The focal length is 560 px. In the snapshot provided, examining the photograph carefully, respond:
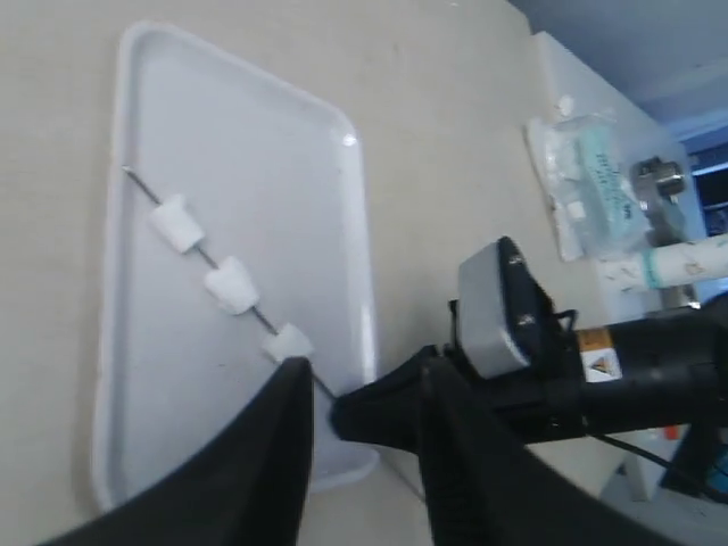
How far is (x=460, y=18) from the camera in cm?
69.6

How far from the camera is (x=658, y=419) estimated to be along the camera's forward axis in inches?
10.74

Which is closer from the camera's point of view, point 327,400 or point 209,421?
point 209,421

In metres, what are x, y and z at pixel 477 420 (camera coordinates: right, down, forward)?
(0.018, 0.028, 0.090)

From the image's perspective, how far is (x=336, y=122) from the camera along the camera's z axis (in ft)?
1.38

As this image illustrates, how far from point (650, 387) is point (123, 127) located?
0.936ft

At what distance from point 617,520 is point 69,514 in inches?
9.05

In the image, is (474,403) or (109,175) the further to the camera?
(109,175)

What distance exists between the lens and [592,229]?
0.81 meters

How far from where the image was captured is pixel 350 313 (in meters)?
0.39

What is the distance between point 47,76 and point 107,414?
6.18 inches

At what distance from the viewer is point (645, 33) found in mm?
1272

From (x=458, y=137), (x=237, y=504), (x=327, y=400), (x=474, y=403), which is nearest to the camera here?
(x=237, y=504)

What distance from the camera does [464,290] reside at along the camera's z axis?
28.3cm

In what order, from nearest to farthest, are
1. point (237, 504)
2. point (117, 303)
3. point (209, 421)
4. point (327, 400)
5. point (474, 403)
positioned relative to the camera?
point (237, 504)
point (474, 403)
point (117, 303)
point (209, 421)
point (327, 400)

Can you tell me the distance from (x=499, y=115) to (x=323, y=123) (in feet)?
1.24

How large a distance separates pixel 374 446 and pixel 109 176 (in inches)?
9.31

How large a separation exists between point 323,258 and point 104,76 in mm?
169

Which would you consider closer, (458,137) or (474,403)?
(474,403)

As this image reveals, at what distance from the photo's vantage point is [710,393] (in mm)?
260

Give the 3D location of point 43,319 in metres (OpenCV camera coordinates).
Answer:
(-0.133, 0.030, 0.236)

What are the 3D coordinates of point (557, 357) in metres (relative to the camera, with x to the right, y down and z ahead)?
(0.096, 0.054, 0.277)

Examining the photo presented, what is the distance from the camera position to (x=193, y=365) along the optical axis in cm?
28.3
